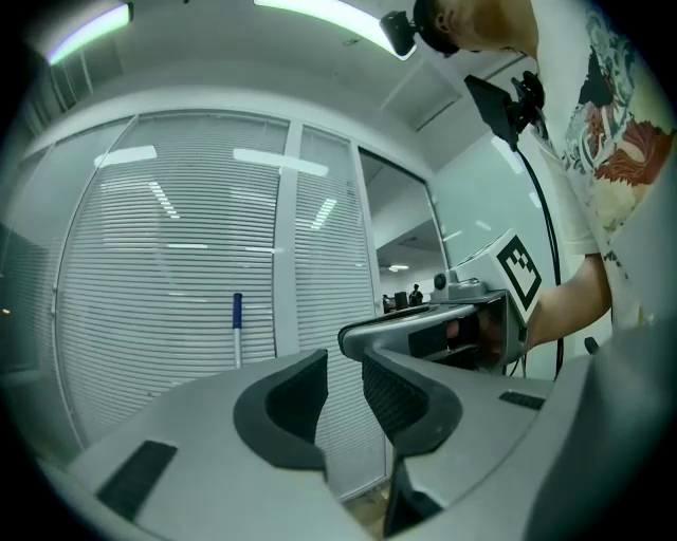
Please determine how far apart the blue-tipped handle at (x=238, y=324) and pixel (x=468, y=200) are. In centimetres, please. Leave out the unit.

183.6

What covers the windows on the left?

Horizontal blinds

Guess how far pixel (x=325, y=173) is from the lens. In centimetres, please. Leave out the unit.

88.6

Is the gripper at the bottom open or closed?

Slightly open

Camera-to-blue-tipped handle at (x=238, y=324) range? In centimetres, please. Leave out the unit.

50.6

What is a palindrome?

A palindrome is a word or phrase that reads the same forwards and backwards.

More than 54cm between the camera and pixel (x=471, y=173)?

yep

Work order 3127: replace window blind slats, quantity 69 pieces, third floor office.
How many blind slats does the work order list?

The work order lists 69 pieces.

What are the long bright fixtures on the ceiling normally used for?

They are used to light up a room.

